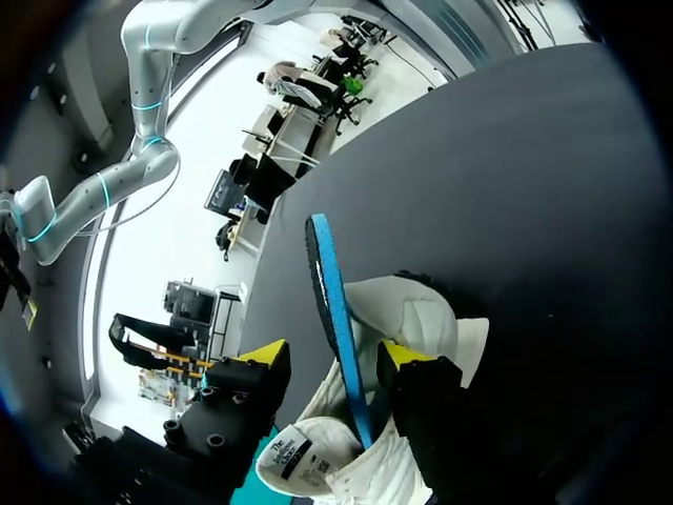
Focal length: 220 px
Please tell me the depth of the spot at [391, 253] as seen from the camera. -> I'd say 26 cm.
I'd like to know which is nearer the camera: the spot at [301, 229] or the spot at [404, 336]. -> The spot at [404, 336] is closest.
How far are the spot at [301, 229] and the spot at [304, 101] from each other? -> Straight line: 243 cm.
